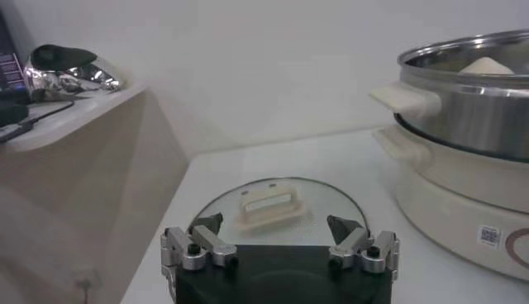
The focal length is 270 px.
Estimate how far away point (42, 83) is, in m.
0.559
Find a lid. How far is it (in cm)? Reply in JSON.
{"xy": [276, 210], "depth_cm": 40.9}
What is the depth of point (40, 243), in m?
0.844
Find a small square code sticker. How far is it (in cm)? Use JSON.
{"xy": [489, 234], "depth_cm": 28.4}
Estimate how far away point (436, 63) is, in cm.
39.1
